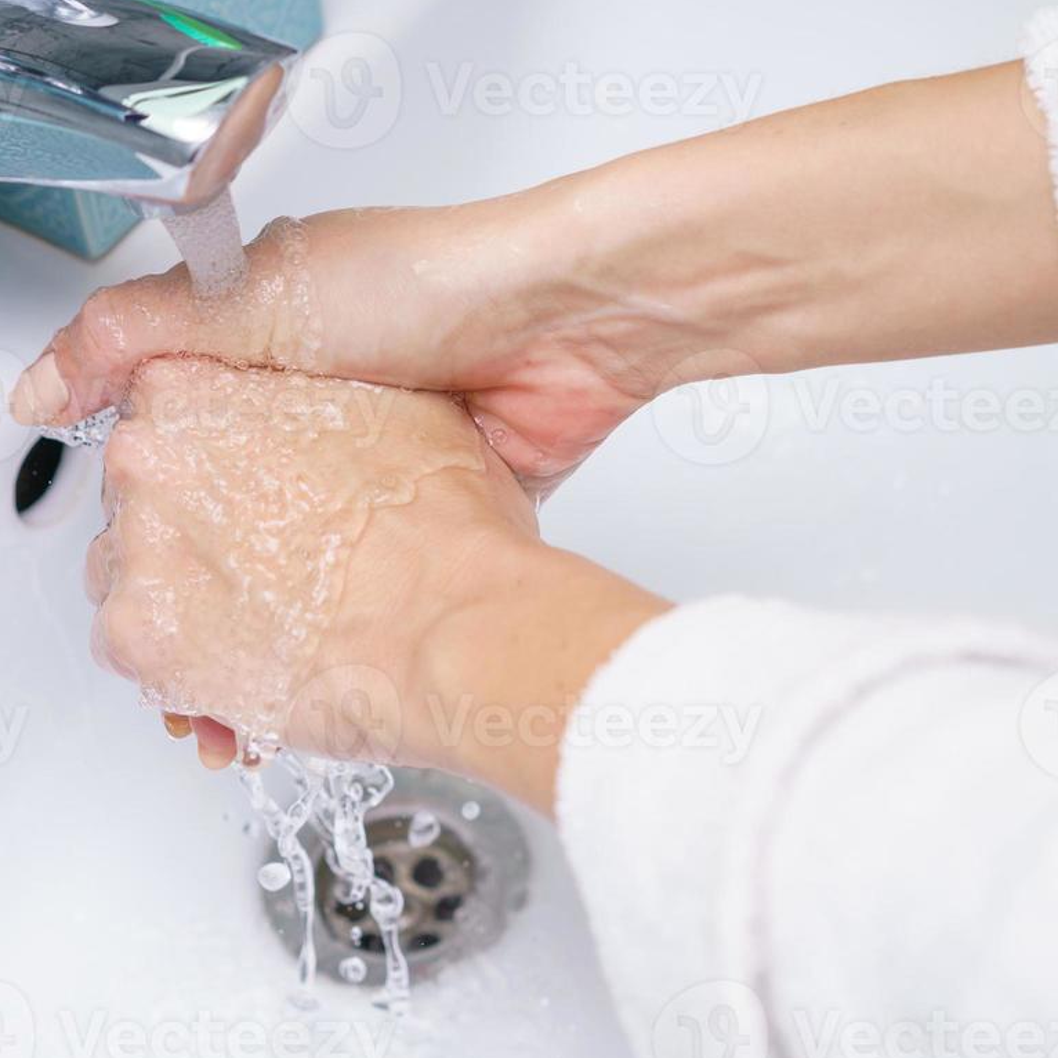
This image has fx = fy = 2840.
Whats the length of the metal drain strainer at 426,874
0.062 m

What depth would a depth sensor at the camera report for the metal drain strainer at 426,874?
0.666 m

